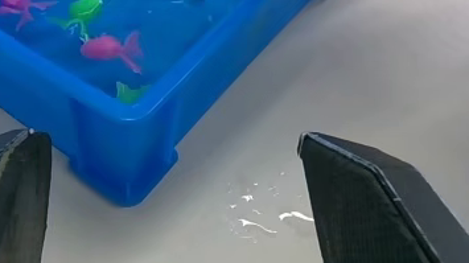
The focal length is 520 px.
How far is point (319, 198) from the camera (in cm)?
9.2
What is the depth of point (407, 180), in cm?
7.1
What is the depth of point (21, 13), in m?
0.33
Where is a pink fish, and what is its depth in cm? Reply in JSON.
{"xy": [102, 46], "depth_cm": 31.6}
